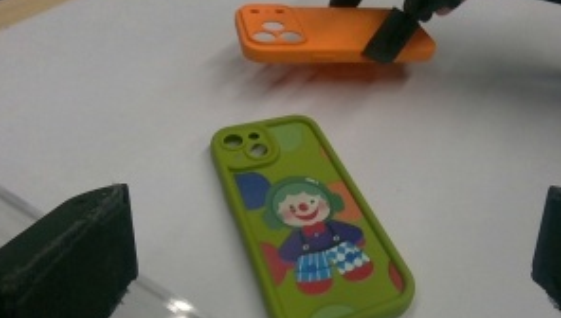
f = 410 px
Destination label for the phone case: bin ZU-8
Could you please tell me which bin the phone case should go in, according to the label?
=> The phone case should go in bin ZU-8.
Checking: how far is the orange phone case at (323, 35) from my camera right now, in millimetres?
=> 313 millimeters
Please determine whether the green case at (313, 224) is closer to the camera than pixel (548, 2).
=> Yep
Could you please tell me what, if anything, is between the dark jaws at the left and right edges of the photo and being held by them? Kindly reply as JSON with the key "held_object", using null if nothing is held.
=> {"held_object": null}
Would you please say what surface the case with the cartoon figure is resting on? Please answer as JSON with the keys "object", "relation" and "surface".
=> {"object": "case with the cartoon figure", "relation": "on", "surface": "white tabletop"}
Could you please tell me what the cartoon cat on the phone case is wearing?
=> It's a clown, not a cat, wearing patterned blue-and-white trousers.
